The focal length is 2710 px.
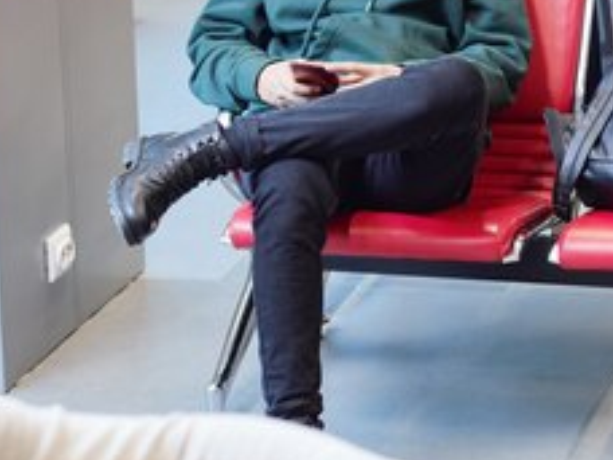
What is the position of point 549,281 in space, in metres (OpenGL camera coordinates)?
(0.43, -0.09, -4.74)

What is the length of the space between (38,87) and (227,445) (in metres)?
2.95

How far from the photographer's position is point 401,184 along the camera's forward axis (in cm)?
477

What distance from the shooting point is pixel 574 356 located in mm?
5295

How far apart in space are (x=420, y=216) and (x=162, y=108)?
2.50m

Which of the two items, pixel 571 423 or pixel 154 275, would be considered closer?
pixel 571 423

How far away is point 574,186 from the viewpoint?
474 cm

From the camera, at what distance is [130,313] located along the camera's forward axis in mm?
5648

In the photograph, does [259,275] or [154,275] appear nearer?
[259,275]

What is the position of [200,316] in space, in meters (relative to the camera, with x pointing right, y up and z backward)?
(-0.22, -0.18, -5.59)

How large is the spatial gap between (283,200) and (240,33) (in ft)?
1.51

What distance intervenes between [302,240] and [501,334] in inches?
36.9

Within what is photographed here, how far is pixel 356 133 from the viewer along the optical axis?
4641mm

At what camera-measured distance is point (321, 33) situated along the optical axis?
489 cm

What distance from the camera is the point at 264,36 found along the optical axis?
16.4 feet

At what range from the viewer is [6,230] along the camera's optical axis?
518cm

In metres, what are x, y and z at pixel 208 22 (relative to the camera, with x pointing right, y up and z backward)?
(-0.18, 0.38, -4.96)

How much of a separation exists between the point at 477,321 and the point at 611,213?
827 millimetres

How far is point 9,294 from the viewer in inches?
205

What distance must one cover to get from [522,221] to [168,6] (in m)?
3.95
